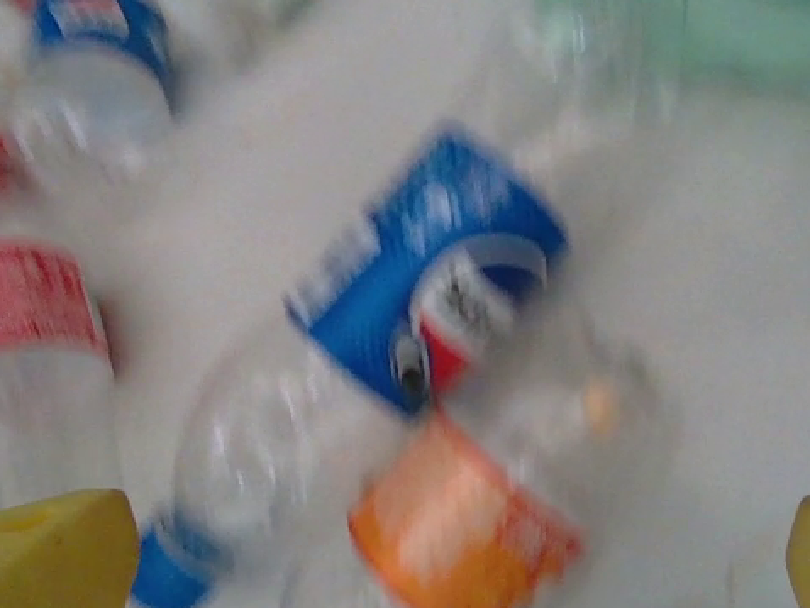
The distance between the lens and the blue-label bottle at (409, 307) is 19 cm.
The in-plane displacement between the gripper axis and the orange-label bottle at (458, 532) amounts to 0 cm to the left and 6 cm down.
